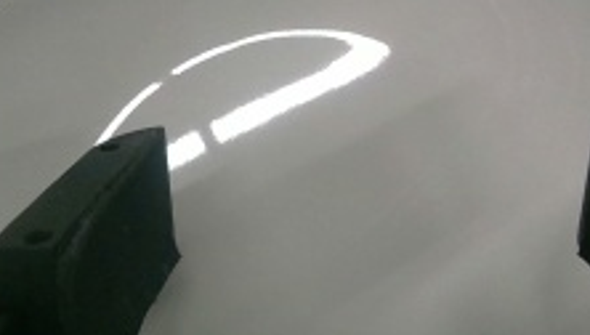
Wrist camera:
[request] Give the depth of the spot at <147, 33> relative to the camera. I need it in cm. Digits only.
[reply] 13.0
[request] From where the camera sits, does the spot at <447, 14> lie nearer than the spot at <38, 243>? Write 1 for yes and 0 for no.
[reply] 0
[request] Please determine how far apart the spot at <455, 240> and the spot at <434, 301> are. I need it in cm. Digits only.
[reply] 1.5
[request] What's the straight distance from the spot at <38, 243> over to the spot at <272, 105>? I need it in cm. Digits only.
[reply] 8.1
